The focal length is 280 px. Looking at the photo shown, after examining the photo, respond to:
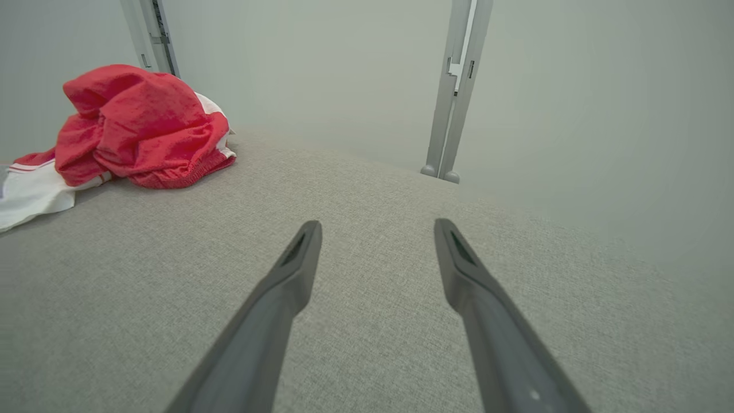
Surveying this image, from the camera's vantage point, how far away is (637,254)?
11.75 inches

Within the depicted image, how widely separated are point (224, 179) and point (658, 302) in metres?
0.481

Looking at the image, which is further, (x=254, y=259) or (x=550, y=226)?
(x=550, y=226)

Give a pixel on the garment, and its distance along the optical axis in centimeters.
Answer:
(137, 124), 32.3 centimeters

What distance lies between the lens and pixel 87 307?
21.7 cm

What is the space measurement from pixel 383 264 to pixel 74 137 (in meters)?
0.389

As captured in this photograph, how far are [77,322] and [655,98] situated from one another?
2.778 ft

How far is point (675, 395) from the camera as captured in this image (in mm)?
174

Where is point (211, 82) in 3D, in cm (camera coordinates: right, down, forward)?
(-56.5, -44.9, 102.0)

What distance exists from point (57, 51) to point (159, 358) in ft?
2.839

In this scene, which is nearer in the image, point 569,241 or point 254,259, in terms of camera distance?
point 254,259

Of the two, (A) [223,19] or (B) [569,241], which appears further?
(A) [223,19]

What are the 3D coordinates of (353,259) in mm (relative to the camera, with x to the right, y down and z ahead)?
(-12, 49, 259)

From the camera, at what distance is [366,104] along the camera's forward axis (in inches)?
30.40

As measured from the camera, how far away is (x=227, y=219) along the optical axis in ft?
0.995

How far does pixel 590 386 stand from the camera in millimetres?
178

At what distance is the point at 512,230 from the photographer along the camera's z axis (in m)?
0.316

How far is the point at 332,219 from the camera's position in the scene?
308 mm
